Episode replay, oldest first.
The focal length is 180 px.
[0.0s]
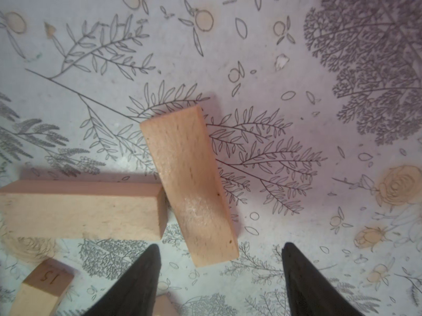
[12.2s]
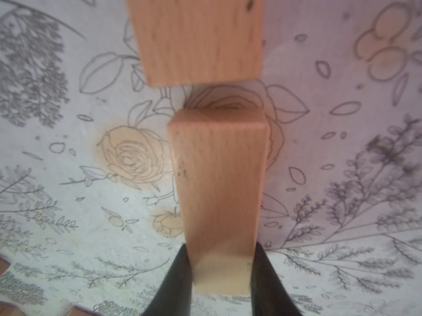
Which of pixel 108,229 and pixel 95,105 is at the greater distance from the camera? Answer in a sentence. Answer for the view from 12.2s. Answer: Pixel 108,229 is the farther one.
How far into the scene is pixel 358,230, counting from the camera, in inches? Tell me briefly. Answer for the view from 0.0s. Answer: Roughly 4.8 inches from the viewpoint.
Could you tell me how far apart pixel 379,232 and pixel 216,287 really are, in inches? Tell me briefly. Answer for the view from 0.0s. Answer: Approximately 5.0 inches.
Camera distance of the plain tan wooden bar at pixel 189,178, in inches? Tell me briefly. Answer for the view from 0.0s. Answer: 3.7 inches from the camera.
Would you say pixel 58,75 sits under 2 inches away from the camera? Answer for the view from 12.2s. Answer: no
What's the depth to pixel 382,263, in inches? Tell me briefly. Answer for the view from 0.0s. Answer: Close to 5.1 inches.
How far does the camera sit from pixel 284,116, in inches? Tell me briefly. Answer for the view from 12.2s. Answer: Depth: 2.4 inches.
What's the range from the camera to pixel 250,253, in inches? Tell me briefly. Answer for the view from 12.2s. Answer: 3.0 inches from the camera.
